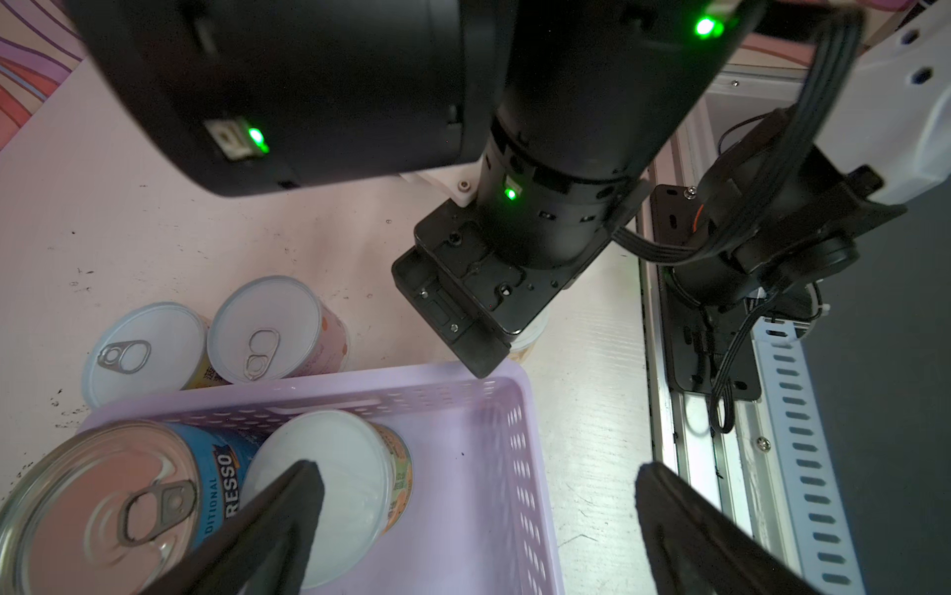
Do the fingers need to come up or go down in the wrist cam's view to aim at the lilac basket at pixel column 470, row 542? Answer in a sentence. Answer: In the wrist camera frame, the gripper points at the lilac basket by going down.
How far to go forward till I'm level with the small white-lidded tin at pixel column 150, row 356? Answer in a sentence. Answer: The approach-axis offset between the TCP and the small white-lidded tin at pixel column 150, row 356 is 11.7 centimeters.
from the fingertips, is the small can at pixel column 275, row 335 under 30 centimeters away Answer: Yes.
How far left/right must the TCP travel to sit in line with the lilac basket? Answer in a sentence. Answer: Measured left/right from the fingertips, the lilac basket sits 0.4 centimeters to the left.
If the gripper were to line up with the small white-lidded tin at pixel column 150, row 356, would it shift left or right? Answer in a sentence. Answer: Compared with the jaws, the small white-lidded tin at pixel column 150, row 356 is off to the left.
